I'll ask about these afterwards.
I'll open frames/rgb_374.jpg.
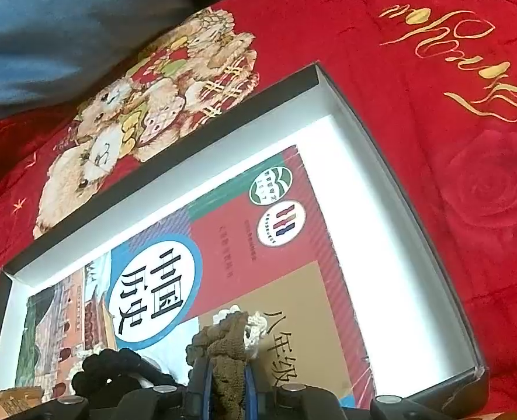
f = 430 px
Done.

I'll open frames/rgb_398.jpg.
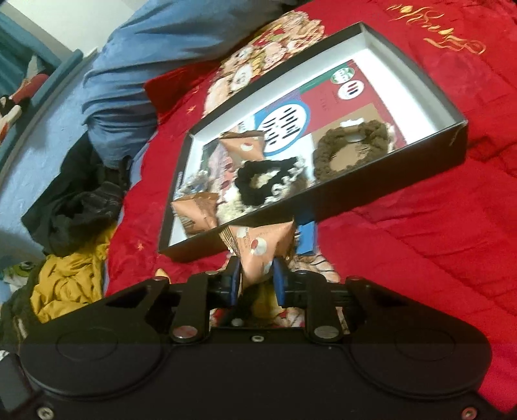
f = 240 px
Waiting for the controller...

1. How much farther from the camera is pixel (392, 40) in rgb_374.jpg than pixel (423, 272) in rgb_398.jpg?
181 millimeters
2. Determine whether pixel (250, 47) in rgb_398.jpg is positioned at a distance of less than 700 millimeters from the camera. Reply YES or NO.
YES
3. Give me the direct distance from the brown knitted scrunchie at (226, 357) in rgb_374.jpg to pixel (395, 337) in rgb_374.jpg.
79 millimeters
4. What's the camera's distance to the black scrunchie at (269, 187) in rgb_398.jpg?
198 millimeters
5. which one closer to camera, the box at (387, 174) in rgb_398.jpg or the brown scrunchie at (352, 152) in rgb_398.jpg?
the box
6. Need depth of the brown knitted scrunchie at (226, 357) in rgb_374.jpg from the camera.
130 millimeters
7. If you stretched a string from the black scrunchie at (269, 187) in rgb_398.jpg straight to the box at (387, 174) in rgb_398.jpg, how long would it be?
95 millimeters
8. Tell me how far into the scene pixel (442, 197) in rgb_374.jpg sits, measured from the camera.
201 millimeters
